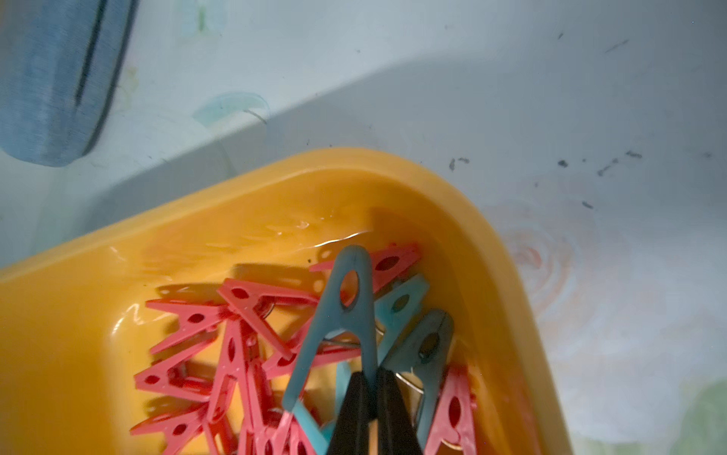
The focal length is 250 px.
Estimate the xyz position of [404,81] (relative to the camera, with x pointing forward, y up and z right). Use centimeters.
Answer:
(13.6, 7.6, 2.0)

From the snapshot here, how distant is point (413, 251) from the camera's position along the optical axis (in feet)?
0.39

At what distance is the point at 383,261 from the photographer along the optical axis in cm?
12.3

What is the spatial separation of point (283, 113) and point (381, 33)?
0.07 metres

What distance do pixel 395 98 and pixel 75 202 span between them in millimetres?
245

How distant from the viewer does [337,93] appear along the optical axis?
0.14 m

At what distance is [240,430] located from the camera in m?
0.14

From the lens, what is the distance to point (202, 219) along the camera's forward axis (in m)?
0.10

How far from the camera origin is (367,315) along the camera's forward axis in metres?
0.11

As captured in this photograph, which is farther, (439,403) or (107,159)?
(107,159)

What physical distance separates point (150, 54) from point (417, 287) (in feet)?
0.76

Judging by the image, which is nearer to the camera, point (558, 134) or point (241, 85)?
point (558, 134)

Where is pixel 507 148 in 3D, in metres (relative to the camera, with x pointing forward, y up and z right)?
(0.123, 0.039, 0.068)

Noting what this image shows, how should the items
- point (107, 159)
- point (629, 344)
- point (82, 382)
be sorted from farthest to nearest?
point (107, 159), point (82, 382), point (629, 344)

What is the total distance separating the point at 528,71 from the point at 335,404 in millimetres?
177

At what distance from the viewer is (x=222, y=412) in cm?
14.2

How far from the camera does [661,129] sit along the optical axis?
0.357 feet

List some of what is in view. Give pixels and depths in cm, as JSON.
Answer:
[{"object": "teal-blue A-shaped plastic clothespin", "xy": [345, 311], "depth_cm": 11.6}]
